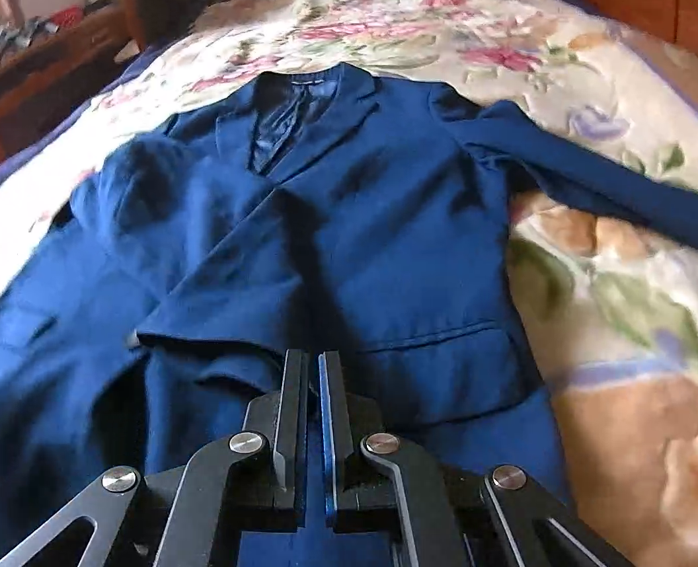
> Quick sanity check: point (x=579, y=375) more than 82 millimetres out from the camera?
Yes
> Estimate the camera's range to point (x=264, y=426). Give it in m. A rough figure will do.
0.09 metres
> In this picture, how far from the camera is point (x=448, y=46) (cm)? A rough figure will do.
62 centimetres
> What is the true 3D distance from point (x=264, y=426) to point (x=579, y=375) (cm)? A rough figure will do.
19 centimetres
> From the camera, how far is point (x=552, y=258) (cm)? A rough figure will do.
28 centimetres
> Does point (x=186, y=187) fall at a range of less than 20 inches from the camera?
Yes
